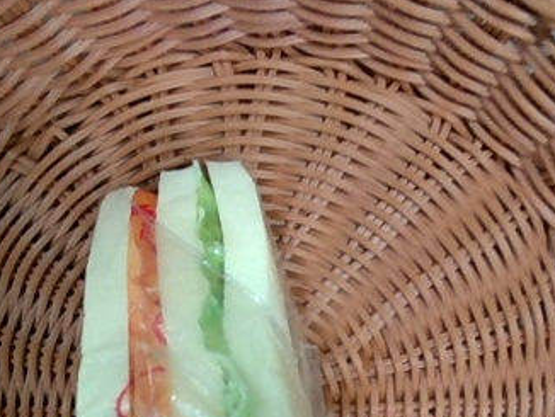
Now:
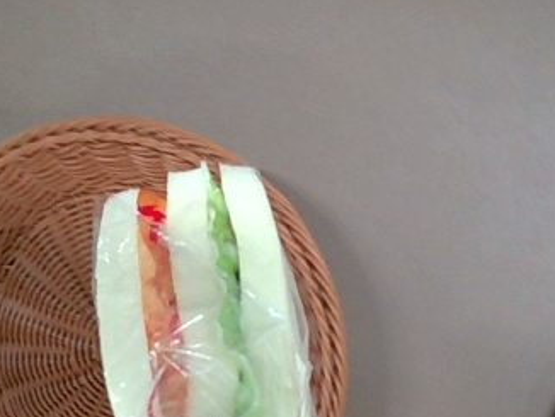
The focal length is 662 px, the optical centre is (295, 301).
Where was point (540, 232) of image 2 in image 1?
out of view
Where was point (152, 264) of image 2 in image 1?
moved
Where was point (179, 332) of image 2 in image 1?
moved
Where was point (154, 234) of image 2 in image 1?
moved
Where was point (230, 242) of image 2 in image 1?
moved
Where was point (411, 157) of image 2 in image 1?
out of view
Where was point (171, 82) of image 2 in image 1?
out of view
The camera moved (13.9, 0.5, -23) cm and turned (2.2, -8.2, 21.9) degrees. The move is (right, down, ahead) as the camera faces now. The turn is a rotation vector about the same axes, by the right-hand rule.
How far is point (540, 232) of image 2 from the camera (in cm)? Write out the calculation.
Same point in image 1: out of view, so can't triangulate
Depth by eye ≈ 42.2 cm
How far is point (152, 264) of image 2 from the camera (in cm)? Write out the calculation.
Same point in image 1: it moved, so can't triangulate
Depth by eye ≈ 14.8 cm
